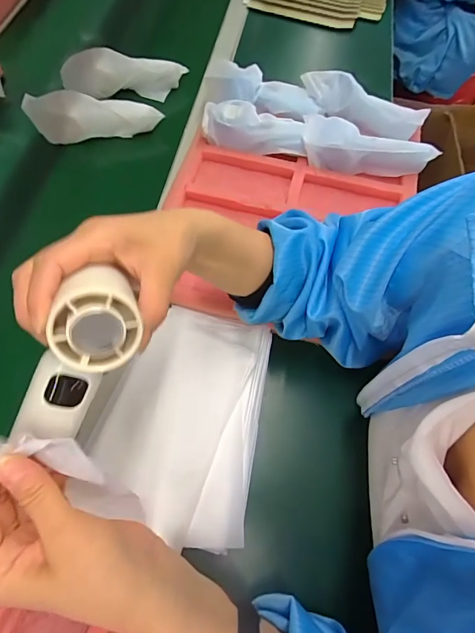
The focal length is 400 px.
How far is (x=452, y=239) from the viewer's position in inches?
10.96

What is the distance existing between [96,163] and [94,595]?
0.63 metres

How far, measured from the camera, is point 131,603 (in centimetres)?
21.7

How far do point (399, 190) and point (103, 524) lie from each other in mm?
551

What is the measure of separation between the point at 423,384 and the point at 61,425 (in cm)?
25.4

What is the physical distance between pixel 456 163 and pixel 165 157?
2.859ft

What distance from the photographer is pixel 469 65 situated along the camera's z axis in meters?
1.18

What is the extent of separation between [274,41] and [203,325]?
737 millimetres

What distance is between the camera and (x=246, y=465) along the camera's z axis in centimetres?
40.7

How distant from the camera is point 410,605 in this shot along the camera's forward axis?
0.27 meters

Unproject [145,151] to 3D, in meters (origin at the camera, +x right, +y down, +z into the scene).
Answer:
(-0.156, -0.282, 0.681)

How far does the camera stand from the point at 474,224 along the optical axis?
0.24m

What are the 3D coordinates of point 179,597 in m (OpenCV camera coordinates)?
(-0.034, 0.165, 0.235)

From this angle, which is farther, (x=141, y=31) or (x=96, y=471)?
(x=141, y=31)

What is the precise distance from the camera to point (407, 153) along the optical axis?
555 millimetres

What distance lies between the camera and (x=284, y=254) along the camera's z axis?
1.199ft

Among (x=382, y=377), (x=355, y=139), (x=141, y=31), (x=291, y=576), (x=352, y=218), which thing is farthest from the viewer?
(x=141, y=31)

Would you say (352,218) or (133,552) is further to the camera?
(352,218)

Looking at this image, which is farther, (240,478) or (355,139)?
(355,139)

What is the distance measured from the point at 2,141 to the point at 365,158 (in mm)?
620

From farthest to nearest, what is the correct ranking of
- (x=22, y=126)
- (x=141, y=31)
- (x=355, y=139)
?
(x=141, y=31) > (x=22, y=126) > (x=355, y=139)

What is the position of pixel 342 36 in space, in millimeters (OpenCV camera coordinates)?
(224, -596, 849)

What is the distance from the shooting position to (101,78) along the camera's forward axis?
66.1 cm
